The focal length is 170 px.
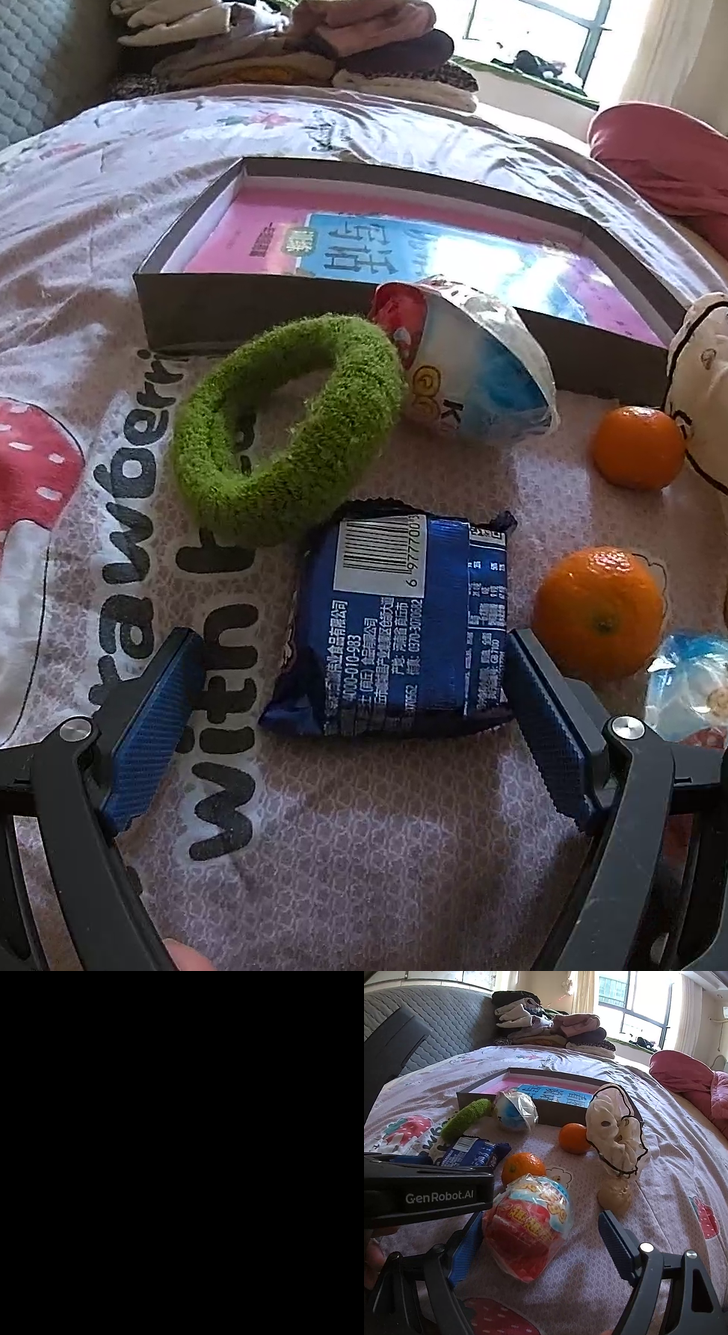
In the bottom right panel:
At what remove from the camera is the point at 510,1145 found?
19.8 centimetres

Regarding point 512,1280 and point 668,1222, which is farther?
point 668,1222

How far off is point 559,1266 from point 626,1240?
0.055 meters

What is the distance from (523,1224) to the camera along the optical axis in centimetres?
8.4

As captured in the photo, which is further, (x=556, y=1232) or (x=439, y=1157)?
(x=439, y=1157)

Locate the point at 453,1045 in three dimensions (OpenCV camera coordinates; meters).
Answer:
(-0.569, -0.692, 0.806)

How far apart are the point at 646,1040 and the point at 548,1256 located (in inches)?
143.22

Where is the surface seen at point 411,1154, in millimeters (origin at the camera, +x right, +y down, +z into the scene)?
(-173, -2, 172)

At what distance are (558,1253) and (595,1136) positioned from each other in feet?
0.350

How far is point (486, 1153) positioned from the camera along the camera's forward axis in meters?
0.157

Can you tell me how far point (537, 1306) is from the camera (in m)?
0.079

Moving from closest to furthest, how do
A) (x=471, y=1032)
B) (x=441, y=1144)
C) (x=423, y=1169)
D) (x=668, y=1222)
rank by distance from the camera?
1. (x=423, y=1169)
2. (x=668, y=1222)
3. (x=441, y=1144)
4. (x=471, y=1032)

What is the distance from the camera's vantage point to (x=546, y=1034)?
1163 millimetres

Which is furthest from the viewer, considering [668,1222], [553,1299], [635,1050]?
[635,1050]

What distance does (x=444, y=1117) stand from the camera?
0.247m

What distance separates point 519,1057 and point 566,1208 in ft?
2.310

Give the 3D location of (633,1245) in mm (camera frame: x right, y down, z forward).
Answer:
(45, 46, 70)

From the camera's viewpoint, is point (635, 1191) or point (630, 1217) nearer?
point (630, 1217)

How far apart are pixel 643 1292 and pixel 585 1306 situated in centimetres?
6.6

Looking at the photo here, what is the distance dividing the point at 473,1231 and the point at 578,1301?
84mm

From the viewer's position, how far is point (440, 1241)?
10.4 centimetres

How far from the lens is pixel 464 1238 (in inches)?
3.00

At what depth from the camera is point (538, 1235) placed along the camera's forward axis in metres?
0.084
